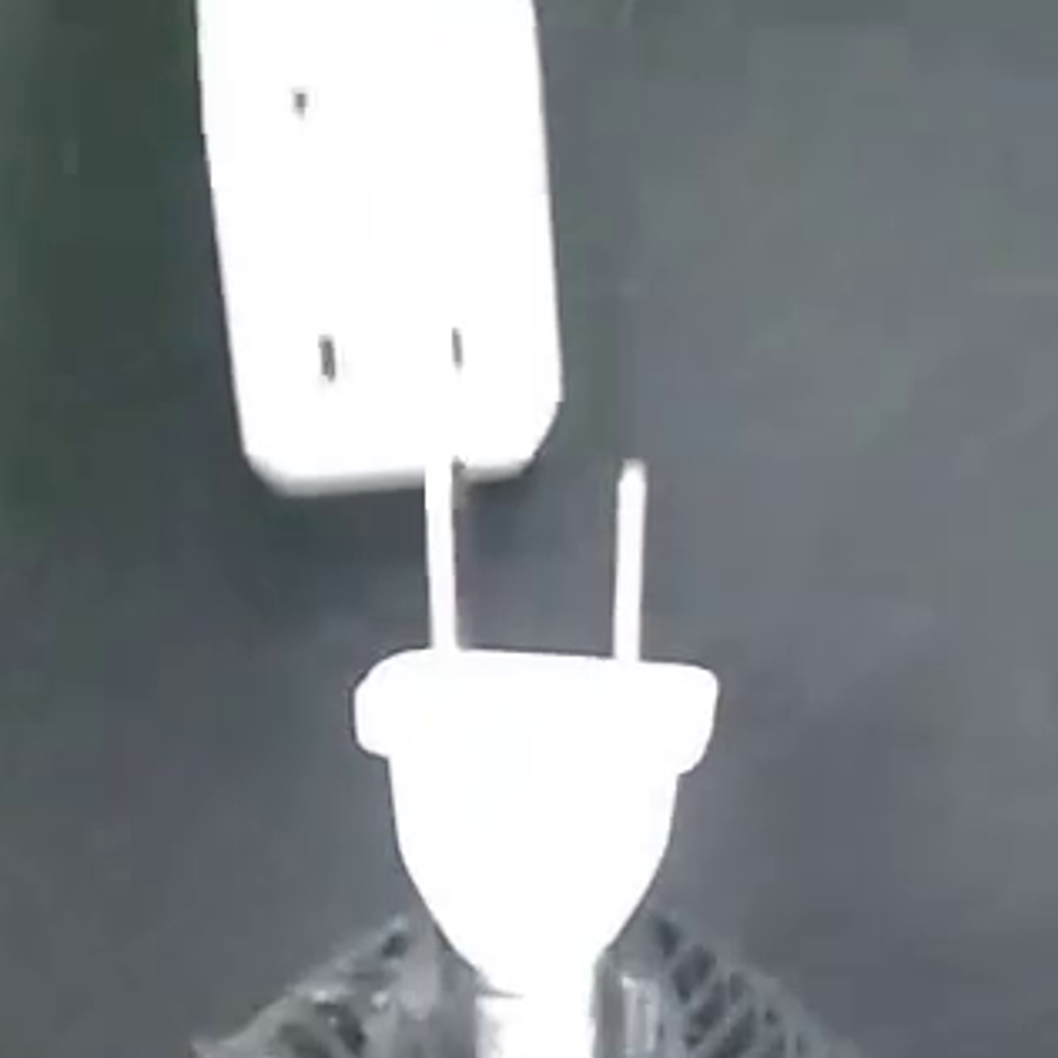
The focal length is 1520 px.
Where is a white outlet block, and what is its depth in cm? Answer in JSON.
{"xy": [366, 98], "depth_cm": 14.5}
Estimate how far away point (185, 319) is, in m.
0.164
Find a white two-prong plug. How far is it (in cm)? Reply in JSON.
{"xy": [540, 761], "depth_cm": 11.3}
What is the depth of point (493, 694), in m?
0.111
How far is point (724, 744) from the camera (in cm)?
17.9
